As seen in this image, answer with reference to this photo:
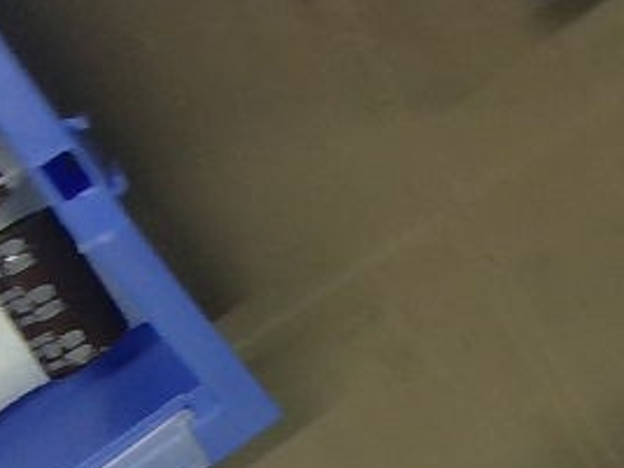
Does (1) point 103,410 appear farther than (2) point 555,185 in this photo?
No

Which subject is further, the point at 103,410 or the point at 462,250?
the point at 462,250

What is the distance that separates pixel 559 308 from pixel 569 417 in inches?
1.85

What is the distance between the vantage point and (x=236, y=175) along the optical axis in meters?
0.400

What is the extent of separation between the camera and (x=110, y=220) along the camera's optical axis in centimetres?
25.8

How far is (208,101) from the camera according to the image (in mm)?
395

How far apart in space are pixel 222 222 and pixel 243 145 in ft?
0.095

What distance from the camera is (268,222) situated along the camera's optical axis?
0.404 meters

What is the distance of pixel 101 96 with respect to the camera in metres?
0.388

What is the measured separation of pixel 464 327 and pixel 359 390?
4.8cm

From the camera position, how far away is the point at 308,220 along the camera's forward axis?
40.7 cm

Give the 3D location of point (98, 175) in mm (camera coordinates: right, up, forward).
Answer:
(-49, 13, 257)

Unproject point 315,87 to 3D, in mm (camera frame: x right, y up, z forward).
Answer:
(2, 54, 401)

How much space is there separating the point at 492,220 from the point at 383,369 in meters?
0.073

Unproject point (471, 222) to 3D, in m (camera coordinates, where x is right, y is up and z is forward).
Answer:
(0.062, 0.005, 0.418)

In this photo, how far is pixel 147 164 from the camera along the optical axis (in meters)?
0.394

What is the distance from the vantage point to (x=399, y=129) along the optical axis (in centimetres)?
40.9

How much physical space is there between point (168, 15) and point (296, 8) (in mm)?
45

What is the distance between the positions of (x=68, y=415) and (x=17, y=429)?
2.0cm

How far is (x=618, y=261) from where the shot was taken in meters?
0.432
